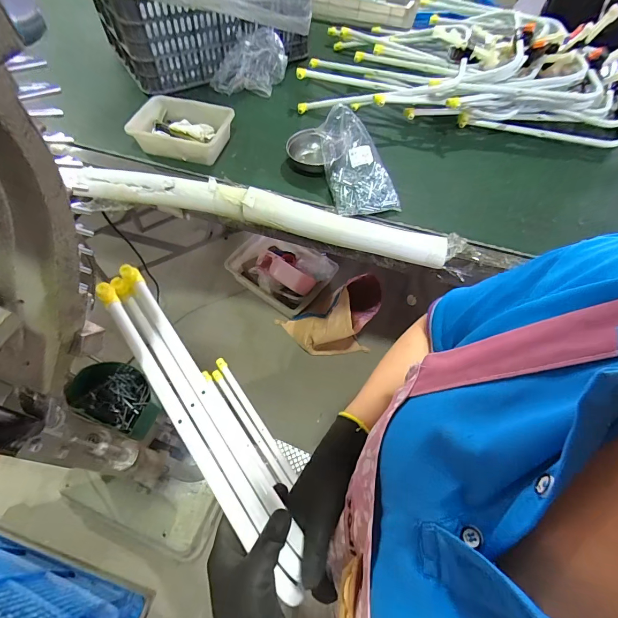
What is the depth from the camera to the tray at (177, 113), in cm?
90.7
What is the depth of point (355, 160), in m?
0.770
